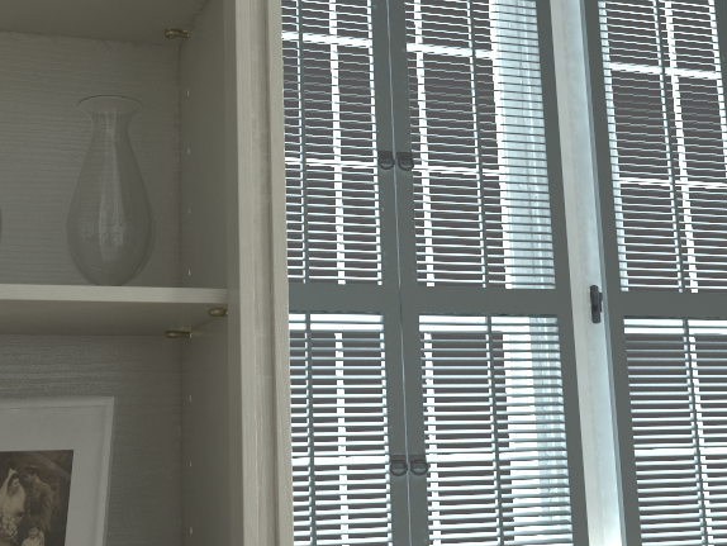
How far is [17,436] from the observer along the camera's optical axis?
4.07 feet

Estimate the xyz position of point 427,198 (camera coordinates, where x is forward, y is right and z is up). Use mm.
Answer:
(2646, 149, 176)

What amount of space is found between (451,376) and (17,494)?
4.66ft

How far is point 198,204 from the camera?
1.42 metres

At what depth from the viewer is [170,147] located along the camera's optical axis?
1.53 metres

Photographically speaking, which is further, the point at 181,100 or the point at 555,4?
the point at 555,4

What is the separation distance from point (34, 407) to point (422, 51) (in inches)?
62.9

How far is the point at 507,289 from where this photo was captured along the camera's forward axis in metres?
2.59

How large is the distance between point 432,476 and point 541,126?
866 mm

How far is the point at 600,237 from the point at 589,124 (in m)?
0.28

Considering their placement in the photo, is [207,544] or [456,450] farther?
[456,450]

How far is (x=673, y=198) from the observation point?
9.21 ft

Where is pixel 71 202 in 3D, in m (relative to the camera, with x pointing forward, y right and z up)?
(1.30, -0.34, 0.08)

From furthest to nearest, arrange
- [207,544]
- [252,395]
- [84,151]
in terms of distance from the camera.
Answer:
[84,151]
[207,544]
[252,395]

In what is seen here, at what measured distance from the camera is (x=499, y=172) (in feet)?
8.66

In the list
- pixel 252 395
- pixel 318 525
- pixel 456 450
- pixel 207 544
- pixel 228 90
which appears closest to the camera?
pixel 252 395

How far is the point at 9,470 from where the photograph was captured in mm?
1227

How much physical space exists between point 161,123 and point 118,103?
21 cm

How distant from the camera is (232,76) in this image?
1185mm

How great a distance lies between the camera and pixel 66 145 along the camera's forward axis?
147 cm

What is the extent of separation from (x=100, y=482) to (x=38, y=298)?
0.23 meters

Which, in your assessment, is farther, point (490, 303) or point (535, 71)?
point (535, 71)

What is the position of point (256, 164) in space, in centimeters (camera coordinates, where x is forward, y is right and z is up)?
(117, -11, 11)
